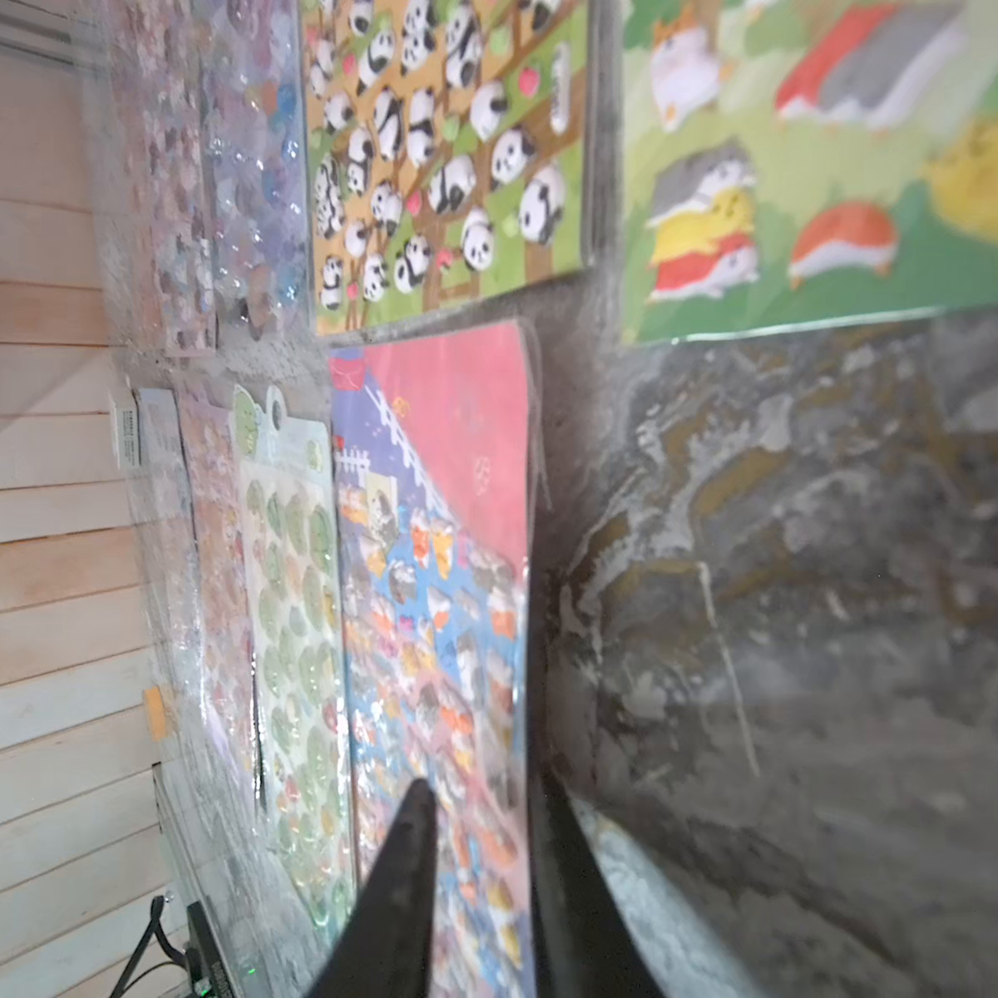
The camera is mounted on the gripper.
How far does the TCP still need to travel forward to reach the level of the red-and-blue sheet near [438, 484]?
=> 4.5 centimetres
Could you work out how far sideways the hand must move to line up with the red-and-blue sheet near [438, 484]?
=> left by 1.1 centimetres
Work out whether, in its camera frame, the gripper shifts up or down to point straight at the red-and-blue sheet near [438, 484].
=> up
